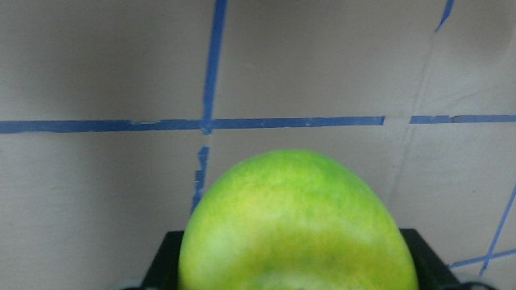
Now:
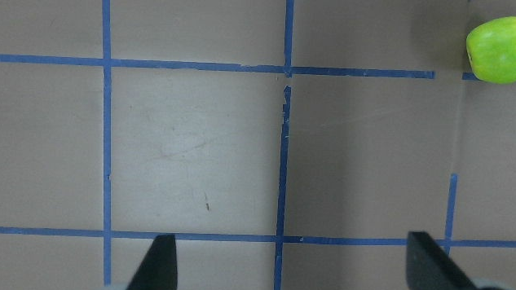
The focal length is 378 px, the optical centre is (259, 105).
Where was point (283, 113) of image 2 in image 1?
[195, 182]
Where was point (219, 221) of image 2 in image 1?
out of view
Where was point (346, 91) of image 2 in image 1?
[281, 146]
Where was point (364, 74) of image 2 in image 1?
[305, 124]
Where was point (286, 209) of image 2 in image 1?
hidden
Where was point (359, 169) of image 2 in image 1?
hidden
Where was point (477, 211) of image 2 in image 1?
hidden
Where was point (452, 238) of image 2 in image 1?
hidden
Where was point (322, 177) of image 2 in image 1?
hidden
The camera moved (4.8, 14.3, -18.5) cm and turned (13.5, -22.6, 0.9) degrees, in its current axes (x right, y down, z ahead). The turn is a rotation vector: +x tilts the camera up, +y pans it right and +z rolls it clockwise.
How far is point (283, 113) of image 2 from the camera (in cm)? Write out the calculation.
In image 1: (195, 182)
Lens distortion: small
Corrected for the turn = (195, 182) rotated by (-13.5, 22.6, -0.9) degrees = (350, 284)
Parallax in y = 284 - 113 = 171 px
Pixels from centre = 284 - 105 = 179 px
Depth = (focal length * move down - pixels from centre * move ahead) / parallax = (378 * 14.3 - 179 * (-18.5)) / 171 = (5405.4 - (-3311.5)) / 171 = 8716.9 / 171 = 51.0 cm
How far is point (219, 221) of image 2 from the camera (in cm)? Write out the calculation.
In image 1: out of view, so can't triangulate
Estimated depth: about 52.8 cm
